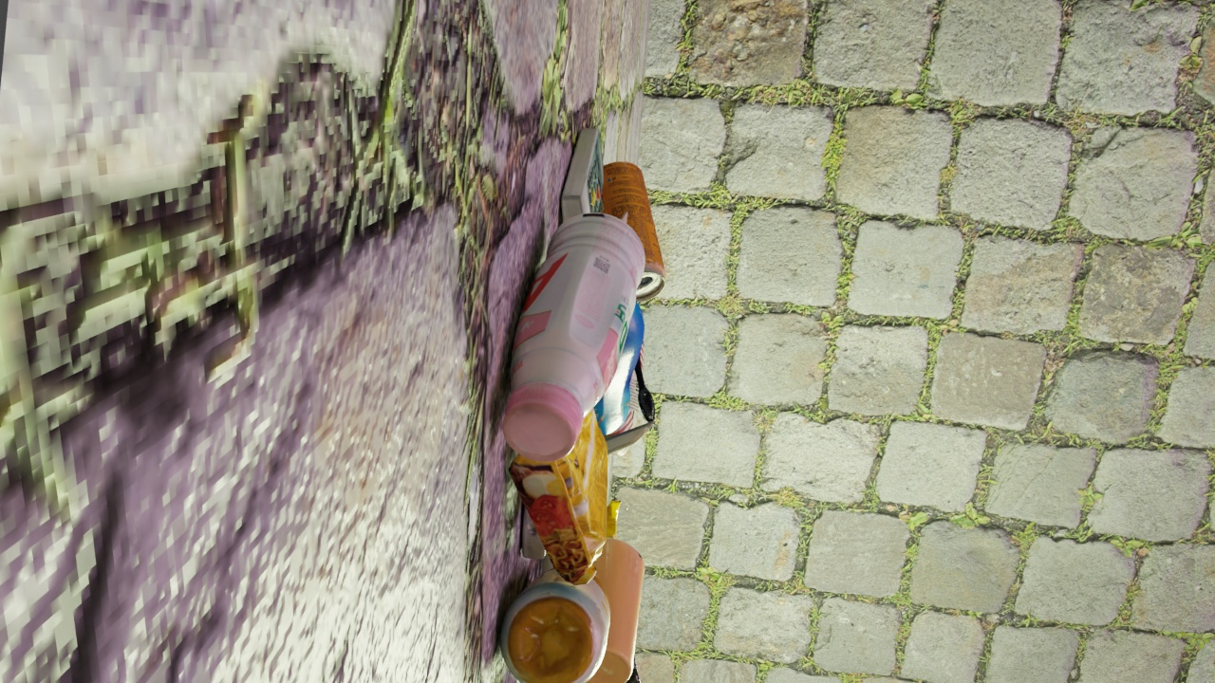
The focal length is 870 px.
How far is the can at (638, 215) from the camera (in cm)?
89.8
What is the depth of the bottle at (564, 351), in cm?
52.6
